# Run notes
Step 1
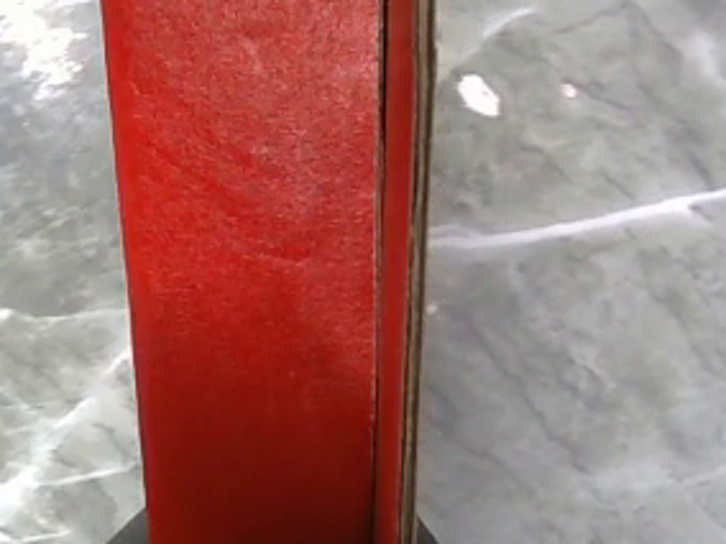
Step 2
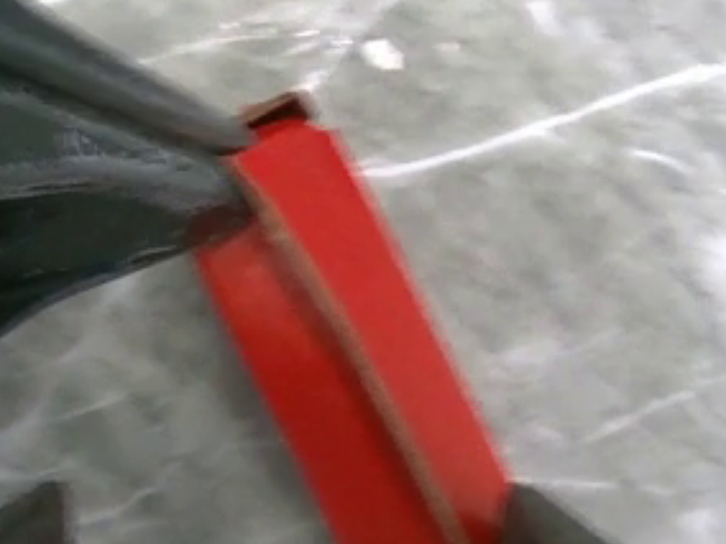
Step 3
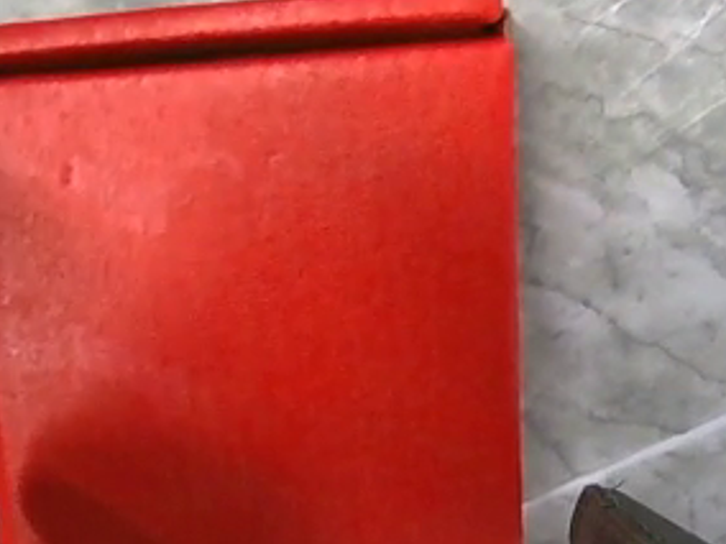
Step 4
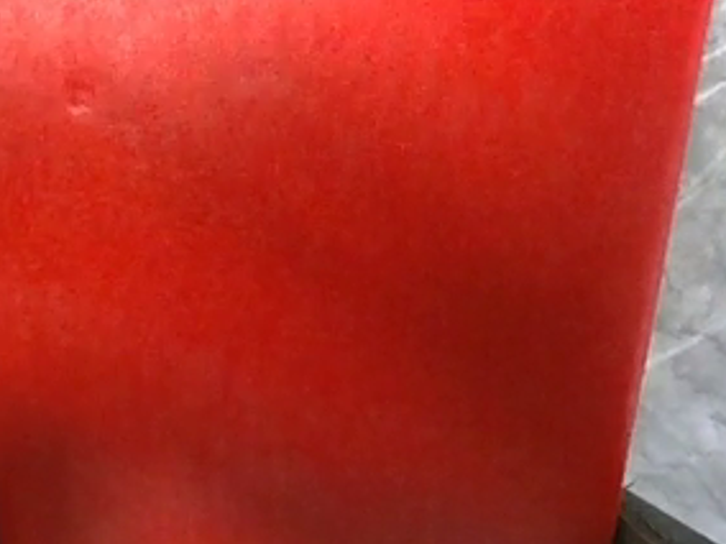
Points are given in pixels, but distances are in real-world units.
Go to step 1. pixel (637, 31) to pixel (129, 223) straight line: 117 millimeters
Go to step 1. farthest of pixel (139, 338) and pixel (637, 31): Pixel (637, 31)
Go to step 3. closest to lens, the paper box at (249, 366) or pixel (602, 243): The paper box at (249, 366)
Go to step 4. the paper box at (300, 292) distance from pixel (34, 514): 47 millimeters
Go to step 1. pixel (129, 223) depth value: 88 millimeters
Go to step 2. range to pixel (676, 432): 257 millimeters
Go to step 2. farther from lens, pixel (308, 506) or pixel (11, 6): Pixel (308, 506)
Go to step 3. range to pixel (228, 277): 142 millimeters
